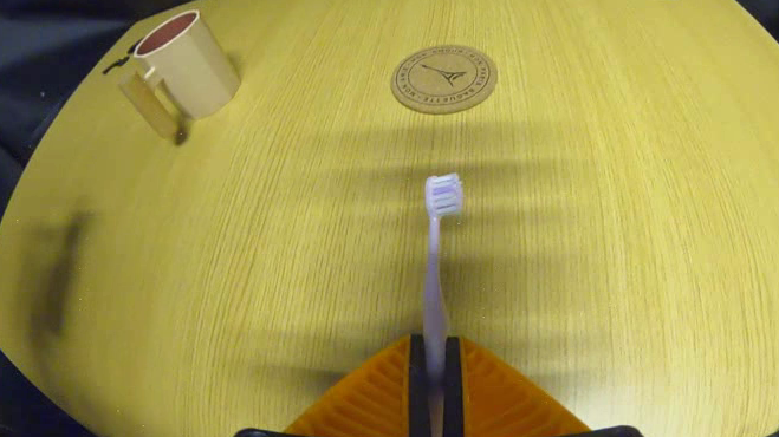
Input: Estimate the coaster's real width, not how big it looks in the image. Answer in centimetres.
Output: 8.8 cm
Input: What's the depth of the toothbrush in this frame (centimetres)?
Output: 16.2 cm
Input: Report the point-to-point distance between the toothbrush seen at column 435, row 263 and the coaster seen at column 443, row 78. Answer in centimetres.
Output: 20.3 cm
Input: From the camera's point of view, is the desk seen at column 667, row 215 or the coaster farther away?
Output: the coaster
